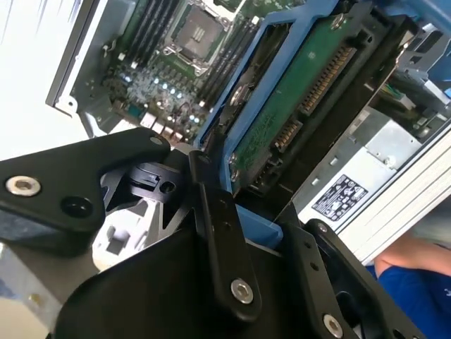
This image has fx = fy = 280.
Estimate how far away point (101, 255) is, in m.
0.639
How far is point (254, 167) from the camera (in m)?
0.125
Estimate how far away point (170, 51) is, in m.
0.425
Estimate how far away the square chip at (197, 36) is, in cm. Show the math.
Real size: about 6.6 cm
Edge pixels: (187, 55), (210, 15)
Apparent size = sqrt((210 - 187)^2 + (55 - 15)^2) = 46 px
Depth = focal length * real size / apparent size = 280 * 6.6 / 46 = 40.2 cm
